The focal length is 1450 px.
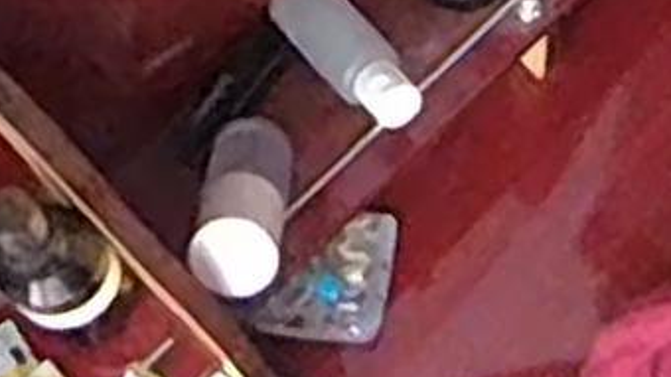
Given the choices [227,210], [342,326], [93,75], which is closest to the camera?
[227,210]

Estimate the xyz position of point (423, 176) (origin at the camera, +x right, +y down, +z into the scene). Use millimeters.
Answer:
(68, -9, 1135)

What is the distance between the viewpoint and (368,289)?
0.804m

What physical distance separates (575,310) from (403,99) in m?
0.571

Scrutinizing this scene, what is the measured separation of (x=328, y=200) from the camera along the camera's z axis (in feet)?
2.624

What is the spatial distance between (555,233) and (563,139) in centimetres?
8.1

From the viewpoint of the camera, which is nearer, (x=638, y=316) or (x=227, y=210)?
(x=227, y=210)

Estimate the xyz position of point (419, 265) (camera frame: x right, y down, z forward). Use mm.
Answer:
(67, 61, 1162)

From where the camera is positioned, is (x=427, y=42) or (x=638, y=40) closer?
(x=427, y=42)

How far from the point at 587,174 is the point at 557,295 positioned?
0.109 meters

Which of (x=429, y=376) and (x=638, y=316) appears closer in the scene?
(x=638, y=316)

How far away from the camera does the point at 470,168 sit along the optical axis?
1.140m

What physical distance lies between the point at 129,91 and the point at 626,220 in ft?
1.883

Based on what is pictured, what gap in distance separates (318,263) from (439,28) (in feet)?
0.483

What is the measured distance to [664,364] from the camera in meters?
0.741

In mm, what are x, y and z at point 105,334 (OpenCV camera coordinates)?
(-102, 65, 668)

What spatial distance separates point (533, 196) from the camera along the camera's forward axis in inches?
45.64

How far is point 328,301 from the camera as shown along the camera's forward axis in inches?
31.51

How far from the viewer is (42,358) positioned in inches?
26.13

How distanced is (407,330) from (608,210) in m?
0.193

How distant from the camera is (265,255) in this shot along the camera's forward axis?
2.019ft

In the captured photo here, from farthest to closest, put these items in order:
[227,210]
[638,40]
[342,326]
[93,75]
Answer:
[638,40] → [342,326] → [93,75] → [227,210]

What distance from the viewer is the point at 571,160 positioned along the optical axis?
45.45 inches
